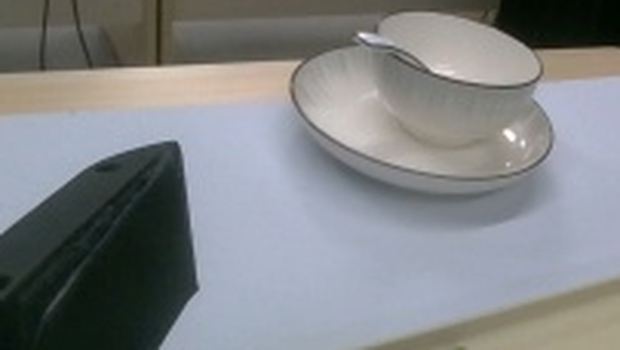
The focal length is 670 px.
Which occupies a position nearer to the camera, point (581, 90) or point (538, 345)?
point (538, 345)

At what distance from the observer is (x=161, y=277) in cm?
8.8

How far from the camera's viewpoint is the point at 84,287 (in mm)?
72

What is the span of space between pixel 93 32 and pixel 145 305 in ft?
5.310

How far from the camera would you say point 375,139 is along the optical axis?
44.5cm

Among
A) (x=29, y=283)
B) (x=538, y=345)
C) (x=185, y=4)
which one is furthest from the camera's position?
(x=185, y=4)

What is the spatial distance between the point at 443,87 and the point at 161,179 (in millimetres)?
323

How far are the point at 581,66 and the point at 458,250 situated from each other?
39.4 cm

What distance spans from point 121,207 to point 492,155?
0.392m

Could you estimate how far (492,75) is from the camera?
457mm

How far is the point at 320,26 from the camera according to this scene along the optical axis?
180.5 centimetres

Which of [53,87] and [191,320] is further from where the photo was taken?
[53,87]

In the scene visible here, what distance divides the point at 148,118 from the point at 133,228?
1.246 ft

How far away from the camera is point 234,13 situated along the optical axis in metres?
1.714

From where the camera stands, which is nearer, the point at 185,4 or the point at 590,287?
the point at 590,287

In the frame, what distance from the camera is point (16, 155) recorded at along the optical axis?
0.404 metres

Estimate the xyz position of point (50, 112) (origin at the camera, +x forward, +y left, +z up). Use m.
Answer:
(0.479, 0.171, 0.044)

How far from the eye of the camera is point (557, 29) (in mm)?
1407

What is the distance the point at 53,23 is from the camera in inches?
60.70

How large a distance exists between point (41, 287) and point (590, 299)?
0.328 metres

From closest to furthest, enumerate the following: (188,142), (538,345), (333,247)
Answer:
(538,345)
(333,247)
(188,142)

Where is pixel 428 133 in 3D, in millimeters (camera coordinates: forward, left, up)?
(427, -77, 27)

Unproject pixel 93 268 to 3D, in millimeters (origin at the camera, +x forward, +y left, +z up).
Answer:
(73, 22, -9)
